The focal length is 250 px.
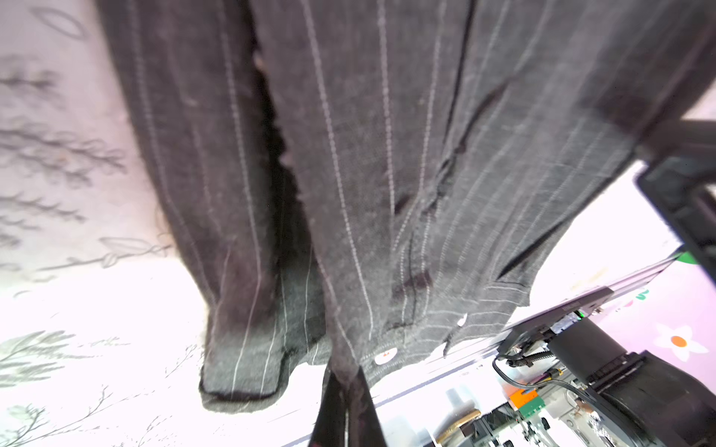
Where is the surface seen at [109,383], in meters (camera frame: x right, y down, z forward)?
(-0.103, 0.060, 0.107)

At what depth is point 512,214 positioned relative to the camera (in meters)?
0.103

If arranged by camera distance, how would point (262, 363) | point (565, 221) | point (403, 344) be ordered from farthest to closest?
1. point (403, 344)
2. point (565, 221)
3. point (262, 363)

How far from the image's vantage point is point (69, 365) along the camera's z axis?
94 mm

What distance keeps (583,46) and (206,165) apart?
0.335ft

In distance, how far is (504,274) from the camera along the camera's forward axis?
6.29 inches

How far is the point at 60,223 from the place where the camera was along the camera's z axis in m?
0.067

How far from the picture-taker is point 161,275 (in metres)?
0.087

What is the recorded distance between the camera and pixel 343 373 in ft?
0.281

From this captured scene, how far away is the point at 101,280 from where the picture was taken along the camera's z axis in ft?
0.263

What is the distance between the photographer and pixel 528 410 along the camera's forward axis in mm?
646

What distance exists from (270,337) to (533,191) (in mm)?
117

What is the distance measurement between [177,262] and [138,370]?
0.062m

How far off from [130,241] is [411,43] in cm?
9.2

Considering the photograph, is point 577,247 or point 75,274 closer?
point 75,274

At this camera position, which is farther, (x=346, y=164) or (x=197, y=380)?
(x=197, y=380)

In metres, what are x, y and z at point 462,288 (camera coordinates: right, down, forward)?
(0.063, 0.028, 0.137)
